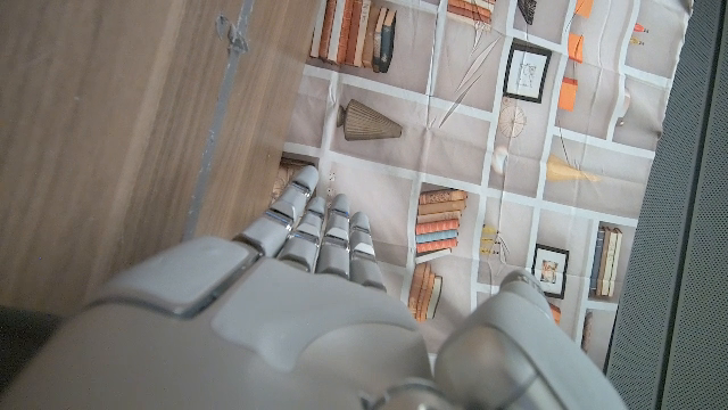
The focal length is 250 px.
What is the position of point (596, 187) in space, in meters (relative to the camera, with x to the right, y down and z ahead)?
(0.544, -0.059, 0.602)

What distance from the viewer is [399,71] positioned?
1.710 feet

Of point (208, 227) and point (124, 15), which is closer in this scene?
point (124, 15)

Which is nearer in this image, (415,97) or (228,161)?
(228,161)

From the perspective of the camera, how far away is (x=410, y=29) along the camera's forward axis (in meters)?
0.520

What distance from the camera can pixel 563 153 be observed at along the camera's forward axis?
584 millimetres

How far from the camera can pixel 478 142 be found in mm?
552

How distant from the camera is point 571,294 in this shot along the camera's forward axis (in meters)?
0.607

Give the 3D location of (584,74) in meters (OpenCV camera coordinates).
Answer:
(0.495, -0.295, 0.580)

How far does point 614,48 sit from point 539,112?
9.41 inches

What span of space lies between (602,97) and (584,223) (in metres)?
0.275

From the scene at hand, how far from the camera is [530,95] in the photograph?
56.4 centimetres

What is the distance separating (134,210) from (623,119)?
0.898 metres

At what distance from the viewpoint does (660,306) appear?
3.485 feet

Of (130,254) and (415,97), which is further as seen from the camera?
(415,97)

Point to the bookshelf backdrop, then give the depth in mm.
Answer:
(478,137), 552 mm

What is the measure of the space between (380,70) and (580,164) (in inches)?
19.93

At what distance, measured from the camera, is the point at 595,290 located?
61.7 cm
